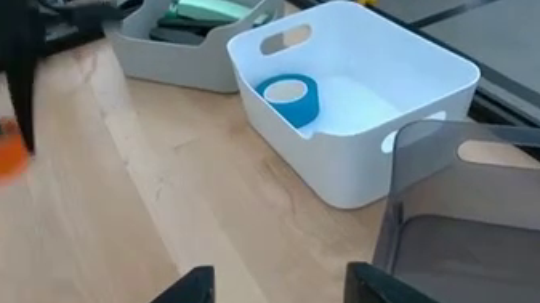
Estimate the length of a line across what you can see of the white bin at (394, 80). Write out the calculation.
Actual span: about 15.6 cm
Edges: (275, 149), (400, 27)
Apparent span = sqrt((400 - 275)^2 + (149 - 27)^2) = 175 px
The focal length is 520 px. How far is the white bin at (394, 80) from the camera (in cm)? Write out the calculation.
Depth = focal length * actual span / apparent span = 520 * 15.6 / 175 = 46.4 cm
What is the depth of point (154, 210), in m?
0.451
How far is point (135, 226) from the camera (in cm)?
44.0
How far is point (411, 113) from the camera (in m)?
0.361
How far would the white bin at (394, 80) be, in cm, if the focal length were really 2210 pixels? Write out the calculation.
Depth = focal length * actual span / apparent span = 2210 * 15.6 / 175 = 197.0 cm
